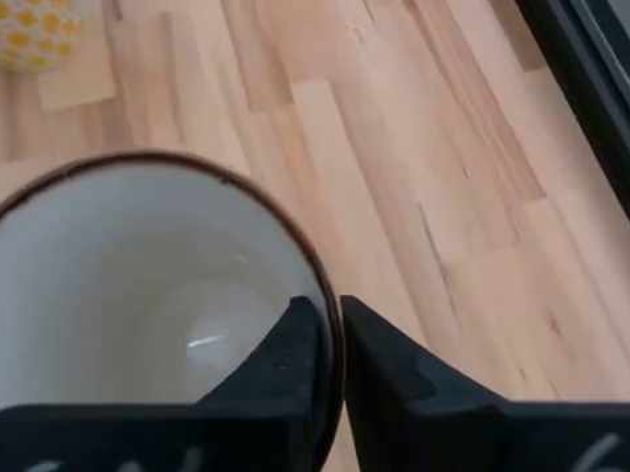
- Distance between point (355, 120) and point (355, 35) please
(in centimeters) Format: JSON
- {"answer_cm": 5.9}
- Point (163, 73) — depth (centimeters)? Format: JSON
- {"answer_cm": 24.2}
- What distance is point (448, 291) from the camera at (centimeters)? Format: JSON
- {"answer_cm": 22.1}
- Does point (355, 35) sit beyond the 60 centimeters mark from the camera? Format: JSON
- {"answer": false}
